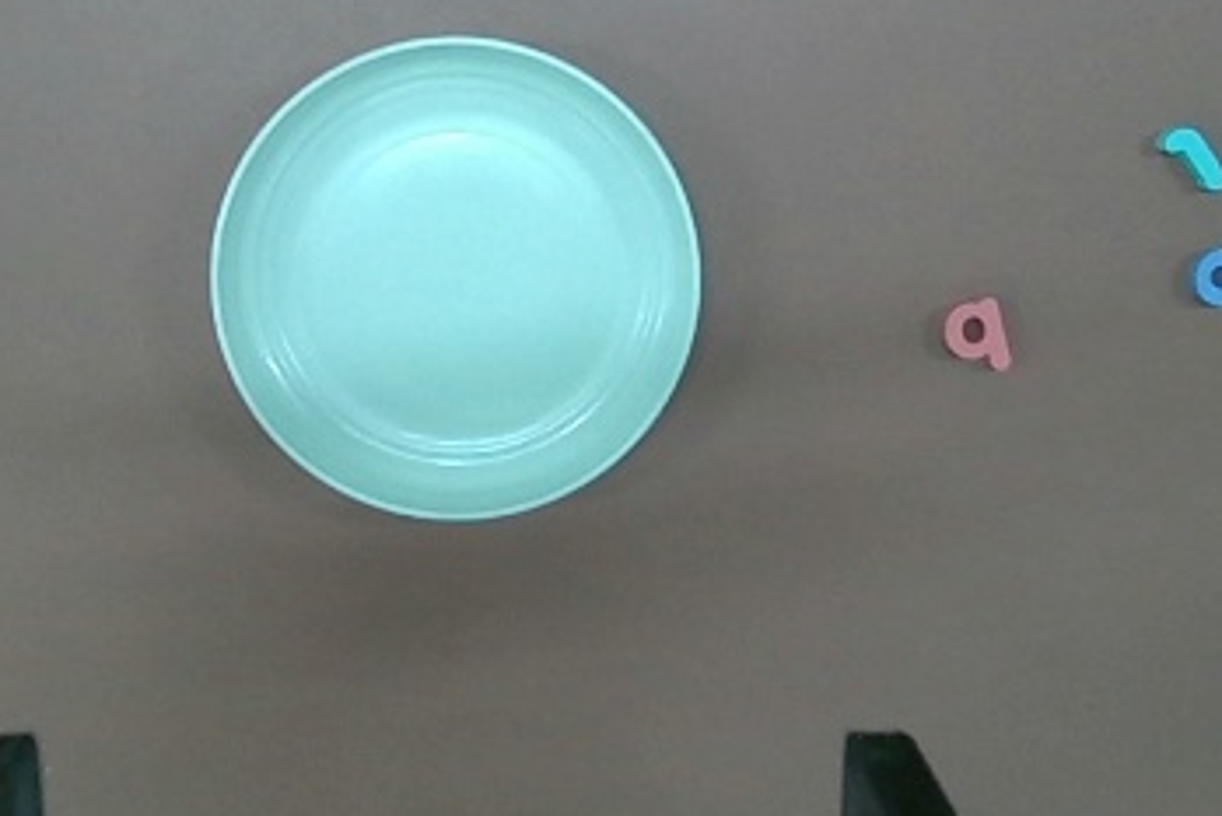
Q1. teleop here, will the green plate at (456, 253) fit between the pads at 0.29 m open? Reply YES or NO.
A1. YES

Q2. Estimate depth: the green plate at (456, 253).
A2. 56.9 cm

